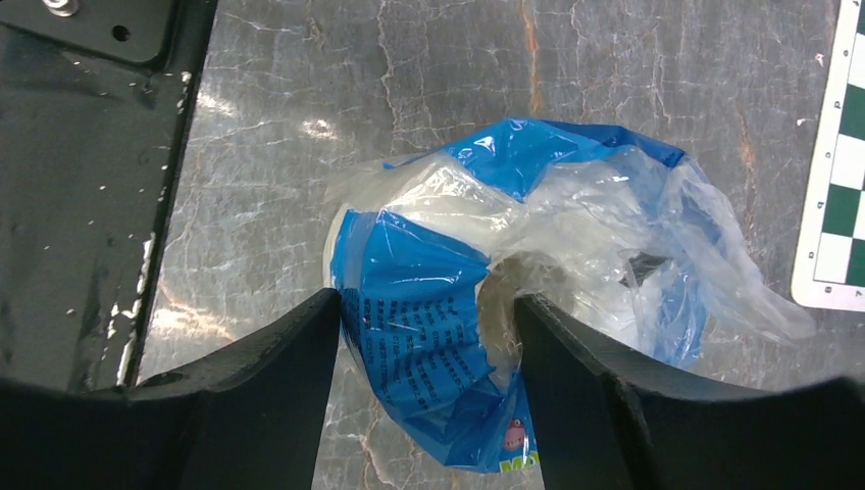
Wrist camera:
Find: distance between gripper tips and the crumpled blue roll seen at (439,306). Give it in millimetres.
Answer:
26
